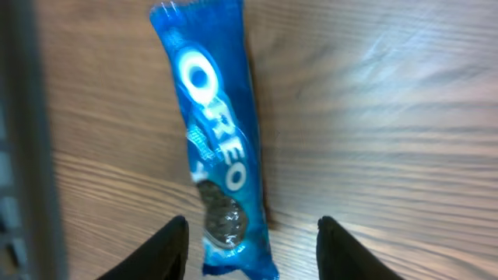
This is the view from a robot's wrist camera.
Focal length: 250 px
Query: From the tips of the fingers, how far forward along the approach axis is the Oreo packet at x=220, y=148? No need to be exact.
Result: Still 6 centimeters.
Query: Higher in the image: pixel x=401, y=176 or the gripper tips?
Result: Pixel x=401, y=176 is higher in the image.
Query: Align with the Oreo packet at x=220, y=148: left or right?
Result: Easy: left.
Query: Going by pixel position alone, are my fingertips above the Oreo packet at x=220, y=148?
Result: No.
